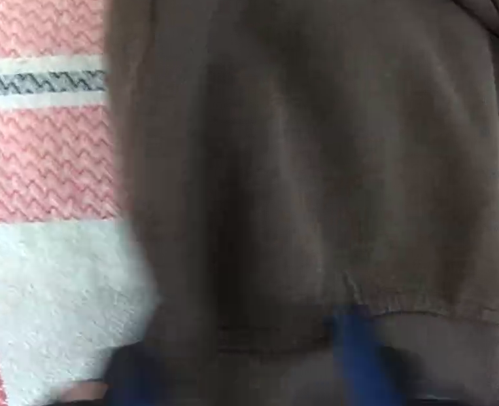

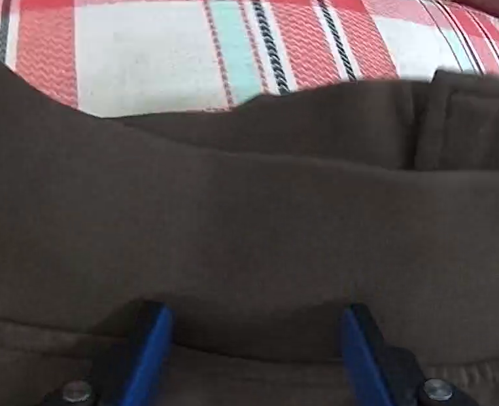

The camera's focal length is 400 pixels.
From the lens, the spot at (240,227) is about 13.2 centimeters away.
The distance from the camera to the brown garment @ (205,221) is 13.1 centimeters.
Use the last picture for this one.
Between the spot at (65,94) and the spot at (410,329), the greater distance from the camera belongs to the spot at (65,94).
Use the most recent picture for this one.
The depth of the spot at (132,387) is 8.4 centimeters.
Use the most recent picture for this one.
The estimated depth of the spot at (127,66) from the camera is 22.2 centimeters.
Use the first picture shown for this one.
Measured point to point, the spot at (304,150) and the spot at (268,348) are 5.2 centimeters apart.
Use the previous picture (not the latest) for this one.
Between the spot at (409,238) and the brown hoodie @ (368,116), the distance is 4.0 centimeters.
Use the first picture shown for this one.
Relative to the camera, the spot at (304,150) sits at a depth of 10.1 centimeters.
